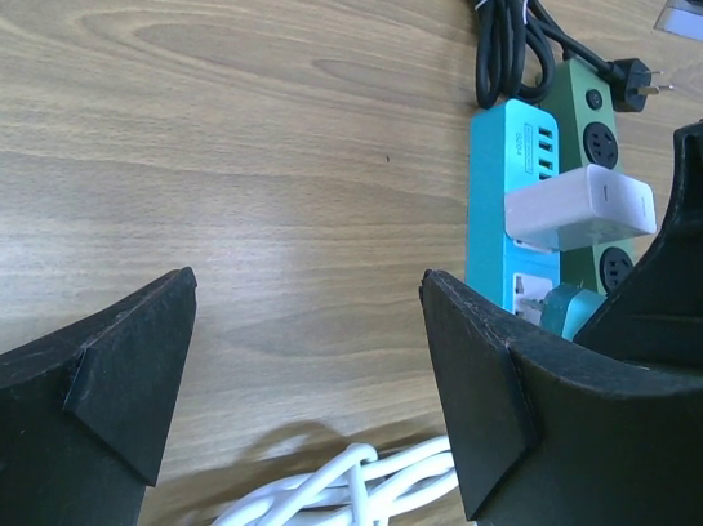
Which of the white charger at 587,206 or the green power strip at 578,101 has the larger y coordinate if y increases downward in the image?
the white charger
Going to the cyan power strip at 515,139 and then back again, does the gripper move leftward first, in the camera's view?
no
